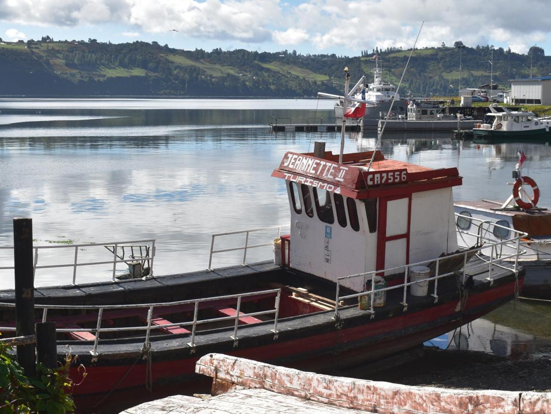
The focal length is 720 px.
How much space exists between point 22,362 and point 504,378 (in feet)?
36.5

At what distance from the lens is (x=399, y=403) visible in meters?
4.77

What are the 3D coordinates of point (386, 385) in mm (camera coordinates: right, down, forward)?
(766, 1229, 4978)

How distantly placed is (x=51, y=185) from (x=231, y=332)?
37.5m

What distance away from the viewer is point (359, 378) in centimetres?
1474

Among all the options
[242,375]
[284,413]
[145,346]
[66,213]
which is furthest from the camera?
[66,213]

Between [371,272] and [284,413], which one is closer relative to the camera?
[284,413]

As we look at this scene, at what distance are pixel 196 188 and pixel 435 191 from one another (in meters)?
31.4

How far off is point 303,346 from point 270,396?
800 cm

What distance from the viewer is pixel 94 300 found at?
14.3m

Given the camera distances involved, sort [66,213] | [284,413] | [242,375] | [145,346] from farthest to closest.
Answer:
[66,213] → [145,346] → [242,375] → [284,413]

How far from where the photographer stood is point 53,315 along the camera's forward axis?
1390 centimetres

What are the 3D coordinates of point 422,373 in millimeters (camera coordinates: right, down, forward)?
(3167, 3582, 15576)

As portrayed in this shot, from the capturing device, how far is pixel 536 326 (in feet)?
63.4

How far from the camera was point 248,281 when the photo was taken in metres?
16.3

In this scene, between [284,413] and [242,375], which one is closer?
[284,413]

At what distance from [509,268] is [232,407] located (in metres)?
13.7

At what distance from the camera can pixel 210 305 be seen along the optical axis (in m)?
15.3

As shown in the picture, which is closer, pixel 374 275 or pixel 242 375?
pixel 242 375

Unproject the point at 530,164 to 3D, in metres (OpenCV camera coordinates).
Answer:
(22.48, -3.78, 63.68)

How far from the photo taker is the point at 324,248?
51.6 feet

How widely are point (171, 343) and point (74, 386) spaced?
1776 mm

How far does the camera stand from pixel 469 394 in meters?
4.42
